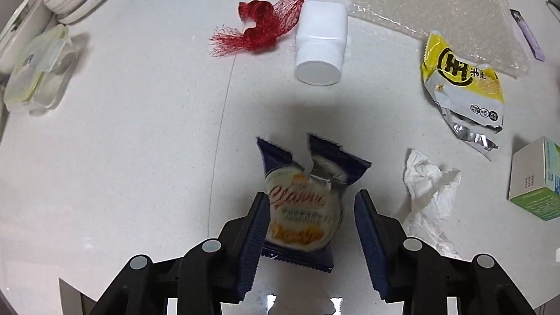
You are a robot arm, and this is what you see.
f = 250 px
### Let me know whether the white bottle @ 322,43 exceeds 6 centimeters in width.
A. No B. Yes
A. No

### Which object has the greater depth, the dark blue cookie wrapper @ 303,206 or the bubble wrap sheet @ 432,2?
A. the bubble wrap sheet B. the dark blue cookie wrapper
A. the bubble wrap sheet

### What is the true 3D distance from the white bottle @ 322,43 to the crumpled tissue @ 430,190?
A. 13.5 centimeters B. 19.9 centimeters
A. 13.5 centimeters

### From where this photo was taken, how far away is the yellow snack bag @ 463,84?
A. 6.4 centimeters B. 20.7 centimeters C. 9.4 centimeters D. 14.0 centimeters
B. 20.7 centimeters

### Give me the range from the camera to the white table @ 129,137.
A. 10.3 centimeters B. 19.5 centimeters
B. 19.5 centimeters

